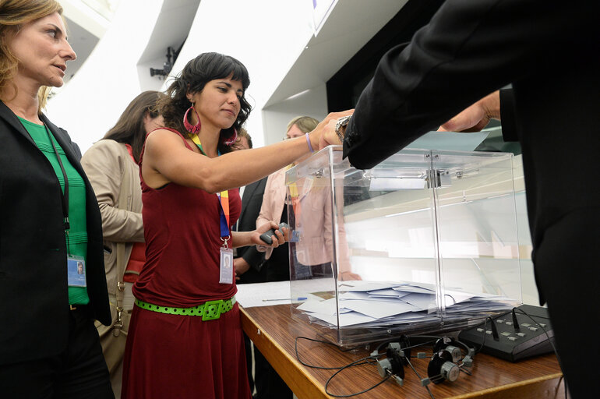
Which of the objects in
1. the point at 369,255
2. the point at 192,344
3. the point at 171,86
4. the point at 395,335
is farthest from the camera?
the point at 171,86

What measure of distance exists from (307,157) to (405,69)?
0.54 meters

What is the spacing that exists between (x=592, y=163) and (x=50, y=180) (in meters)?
1.05

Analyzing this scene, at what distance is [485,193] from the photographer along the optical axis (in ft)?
3.16

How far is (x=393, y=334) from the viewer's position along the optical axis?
795mm

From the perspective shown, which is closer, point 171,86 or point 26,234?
point 26,234

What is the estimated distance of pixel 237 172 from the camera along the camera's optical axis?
1.00 metres

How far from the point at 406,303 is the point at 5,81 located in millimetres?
1107

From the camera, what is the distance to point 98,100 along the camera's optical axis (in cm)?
895

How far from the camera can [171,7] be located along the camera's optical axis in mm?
6945

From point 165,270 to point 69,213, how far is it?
291 mm

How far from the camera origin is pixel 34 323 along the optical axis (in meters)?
0.88

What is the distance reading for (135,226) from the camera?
5.01 ft

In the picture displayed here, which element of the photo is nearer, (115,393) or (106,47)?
(115,393)

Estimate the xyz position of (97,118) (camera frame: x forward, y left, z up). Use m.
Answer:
(9.01, 4.52, 1.81)

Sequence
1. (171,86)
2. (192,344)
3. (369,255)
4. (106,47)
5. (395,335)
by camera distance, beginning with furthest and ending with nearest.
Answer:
(106,47) → (171,86) → (192,344) → (369,255) → (395,335)

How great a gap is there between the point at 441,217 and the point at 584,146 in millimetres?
524

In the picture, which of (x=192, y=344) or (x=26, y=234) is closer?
(x=26, y=234)

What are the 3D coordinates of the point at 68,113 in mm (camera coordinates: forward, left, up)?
(9633, 5516, 2049)

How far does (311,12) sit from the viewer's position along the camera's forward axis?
2.30 m

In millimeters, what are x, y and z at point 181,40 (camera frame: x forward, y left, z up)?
(8461, 2484, 3314)

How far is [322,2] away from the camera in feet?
6.86

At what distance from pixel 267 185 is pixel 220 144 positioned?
2.85 feet
